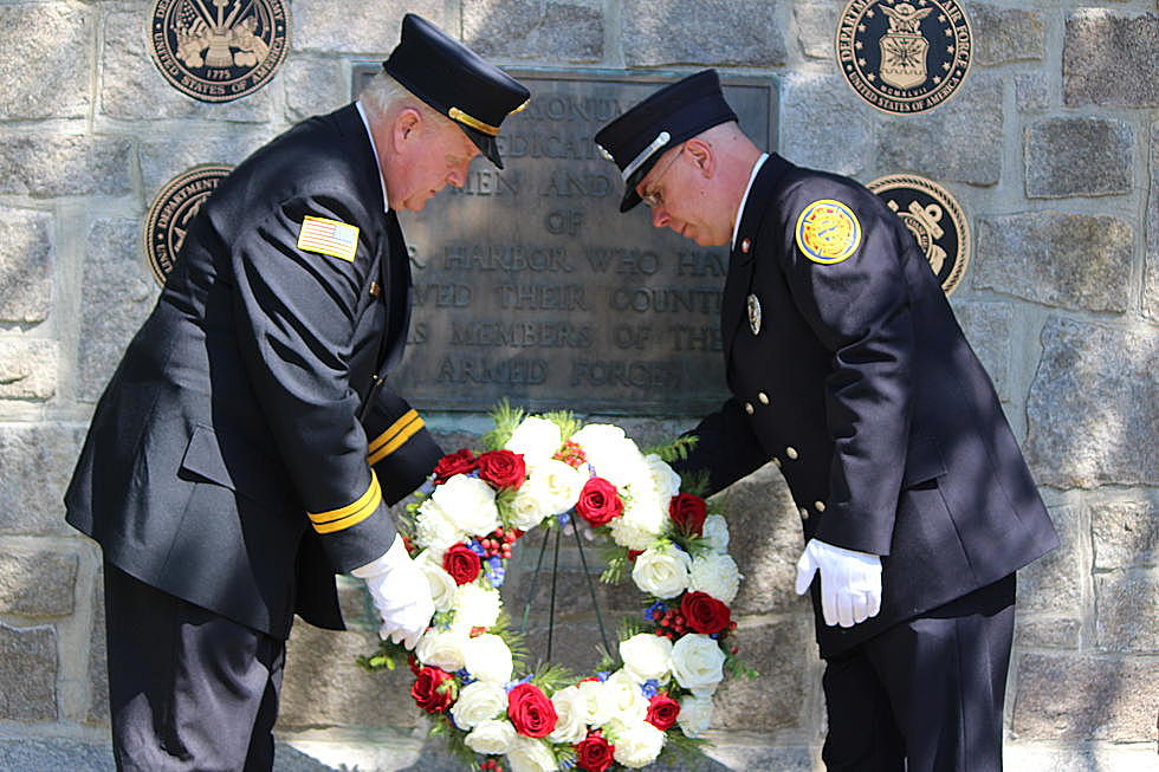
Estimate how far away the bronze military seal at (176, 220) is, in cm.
358.0
